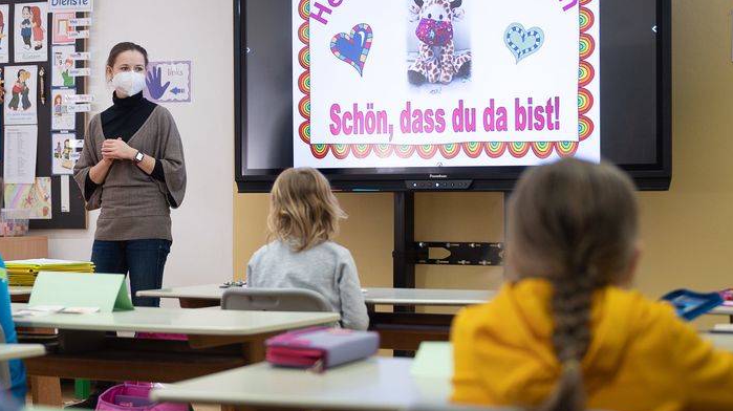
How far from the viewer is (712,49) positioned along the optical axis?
4530mm

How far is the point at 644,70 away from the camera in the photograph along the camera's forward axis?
14.2 feet

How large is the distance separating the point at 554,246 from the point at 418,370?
0.50m

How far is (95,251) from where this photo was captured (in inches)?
166

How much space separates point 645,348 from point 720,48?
354cm

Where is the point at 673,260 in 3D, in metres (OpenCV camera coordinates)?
(1.25, 0.23, 4.59)

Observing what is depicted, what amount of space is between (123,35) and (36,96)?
55 centimetres

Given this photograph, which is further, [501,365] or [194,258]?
[194,258]

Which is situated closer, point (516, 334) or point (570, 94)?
point (516, 334)

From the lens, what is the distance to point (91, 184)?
4.28 meters

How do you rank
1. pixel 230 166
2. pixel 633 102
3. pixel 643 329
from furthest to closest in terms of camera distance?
1. pixel 230 166
2. pixel 633 102
3. pixel 643 329

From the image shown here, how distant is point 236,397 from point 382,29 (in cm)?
338

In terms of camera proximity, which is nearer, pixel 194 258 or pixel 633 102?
pixel 633 102

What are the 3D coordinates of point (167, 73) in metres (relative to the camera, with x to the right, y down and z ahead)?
(-0.96, -0.63, 5.26)

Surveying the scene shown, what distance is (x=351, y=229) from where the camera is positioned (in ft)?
16.3

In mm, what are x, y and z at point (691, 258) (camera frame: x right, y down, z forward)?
(1319, 217, 4579)

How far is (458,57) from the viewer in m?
4.59

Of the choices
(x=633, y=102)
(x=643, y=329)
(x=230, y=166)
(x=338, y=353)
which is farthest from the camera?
(x=230, y=166)

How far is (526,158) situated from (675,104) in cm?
65

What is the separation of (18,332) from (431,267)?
1.89 m

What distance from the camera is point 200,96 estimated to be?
205 inches

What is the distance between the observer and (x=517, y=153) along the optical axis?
4501 millimetres

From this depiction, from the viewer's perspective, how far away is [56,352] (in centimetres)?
293
